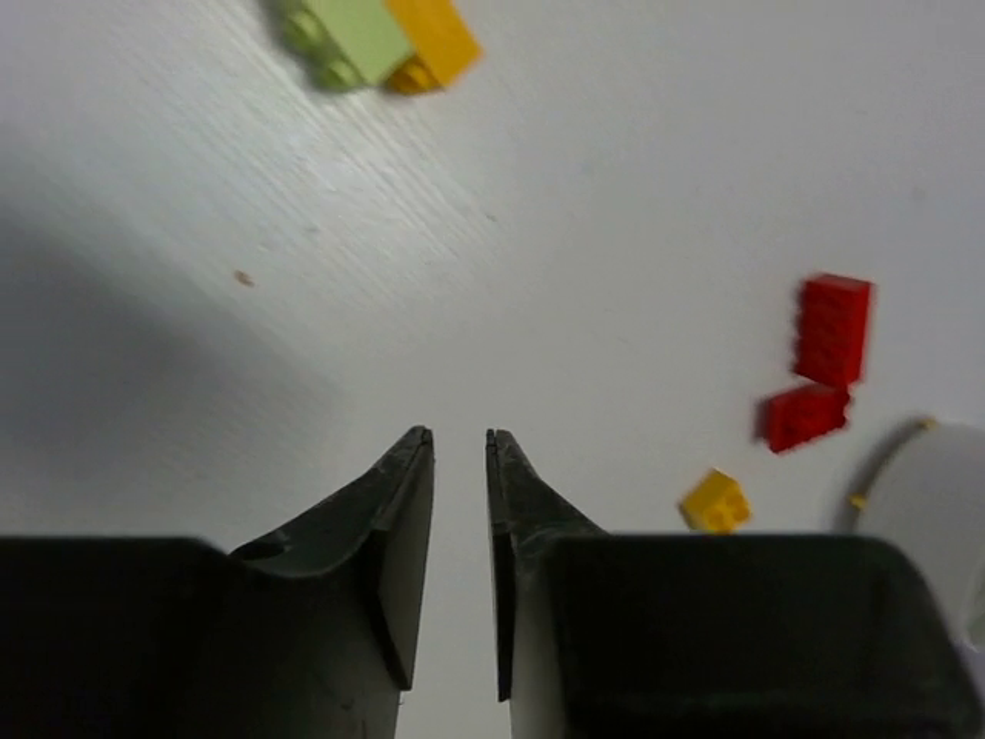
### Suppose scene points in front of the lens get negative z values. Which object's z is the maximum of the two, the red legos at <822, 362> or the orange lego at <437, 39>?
the orange lego

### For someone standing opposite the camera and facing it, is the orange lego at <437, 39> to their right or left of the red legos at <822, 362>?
right

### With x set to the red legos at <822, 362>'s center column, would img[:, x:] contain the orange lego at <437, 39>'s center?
no

